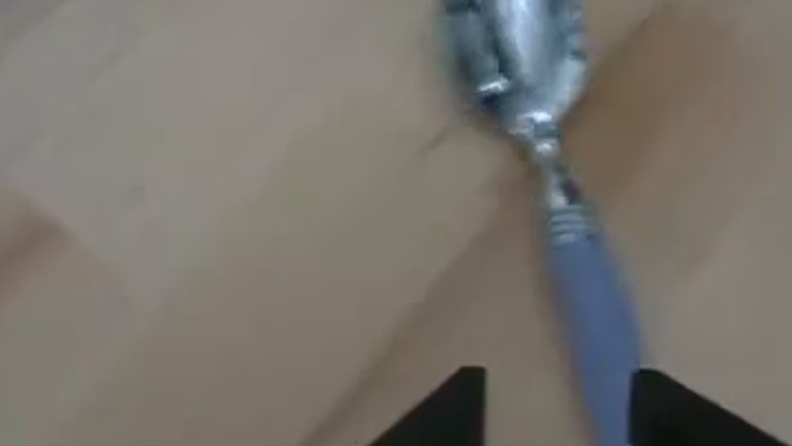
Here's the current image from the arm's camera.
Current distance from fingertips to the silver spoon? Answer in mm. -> 102
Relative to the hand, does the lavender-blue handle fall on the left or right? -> right
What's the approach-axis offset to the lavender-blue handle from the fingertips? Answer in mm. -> 56
